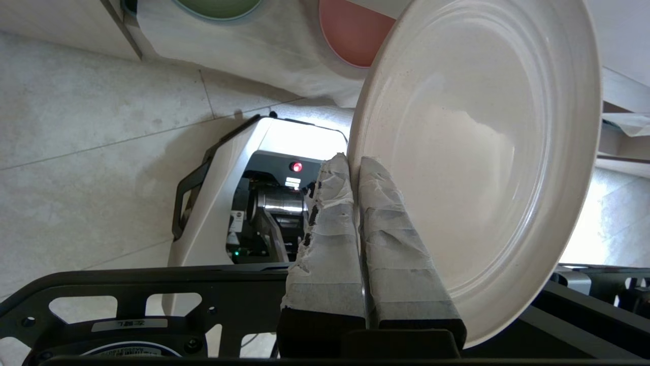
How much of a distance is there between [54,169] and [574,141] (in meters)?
1.12

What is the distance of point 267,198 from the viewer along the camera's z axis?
921 mm

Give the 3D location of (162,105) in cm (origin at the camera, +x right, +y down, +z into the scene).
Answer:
(-47.1, -23.6, 94.8)

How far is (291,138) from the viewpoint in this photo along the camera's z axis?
2.890ft

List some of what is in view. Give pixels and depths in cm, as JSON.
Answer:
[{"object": "plate", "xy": [483, 152], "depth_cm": 20.1}]

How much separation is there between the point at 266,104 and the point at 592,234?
77.08 inches

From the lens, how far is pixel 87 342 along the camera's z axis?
0.607ft

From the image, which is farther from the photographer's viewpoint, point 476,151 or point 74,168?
point 74,168

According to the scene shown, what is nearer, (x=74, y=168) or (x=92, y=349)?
(x=92, y=349)

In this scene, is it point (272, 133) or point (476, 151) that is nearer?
point (476, 151)

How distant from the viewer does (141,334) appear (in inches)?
7.75

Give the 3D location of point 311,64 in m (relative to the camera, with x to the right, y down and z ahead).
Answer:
(-0.029, -0.231, 0.624)

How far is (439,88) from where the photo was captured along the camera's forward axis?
176 millimetres

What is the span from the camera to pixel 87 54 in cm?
85.5

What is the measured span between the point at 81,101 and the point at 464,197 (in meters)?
1.03

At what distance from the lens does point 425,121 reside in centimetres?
17.7

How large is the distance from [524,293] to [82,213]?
1.10 metres

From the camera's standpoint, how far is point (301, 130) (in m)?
0.89
